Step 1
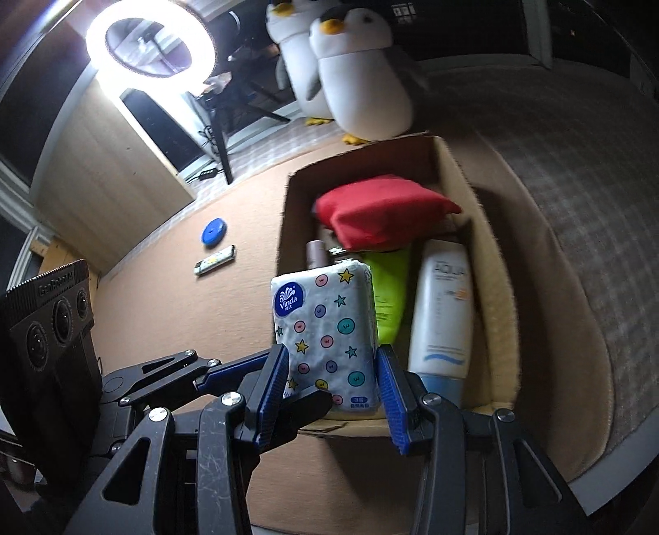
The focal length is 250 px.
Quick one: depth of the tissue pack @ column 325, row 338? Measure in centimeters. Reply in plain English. Its depth is about 11.9 centimetres.
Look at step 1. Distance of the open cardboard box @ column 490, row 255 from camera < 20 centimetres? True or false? True.
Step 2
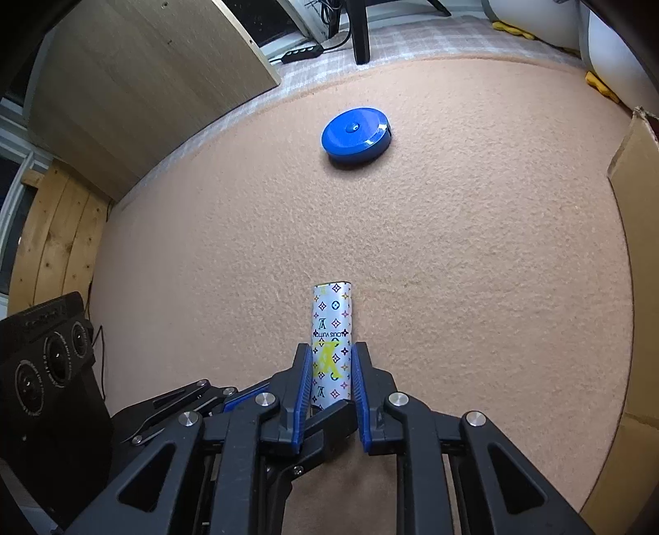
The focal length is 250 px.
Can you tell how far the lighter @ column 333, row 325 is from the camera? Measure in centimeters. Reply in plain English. Close to 12.7 centimetres.
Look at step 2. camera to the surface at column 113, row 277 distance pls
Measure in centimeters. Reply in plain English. Looks like 34.3 centimetres.
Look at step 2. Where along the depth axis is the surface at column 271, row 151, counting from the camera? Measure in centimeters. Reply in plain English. Looks like 20.3 centimetres.
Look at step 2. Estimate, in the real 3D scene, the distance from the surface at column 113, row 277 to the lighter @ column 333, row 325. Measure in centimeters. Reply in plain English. My estimate is 45.7 centimetres.
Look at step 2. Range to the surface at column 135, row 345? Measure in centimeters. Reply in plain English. About 24.9 centimetres from the camera.
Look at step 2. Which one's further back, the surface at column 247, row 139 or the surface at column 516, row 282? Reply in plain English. The more distant is the surface at column 247, row 139.
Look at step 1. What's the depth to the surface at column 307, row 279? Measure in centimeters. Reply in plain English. Estimated at 12.6 centimetres.
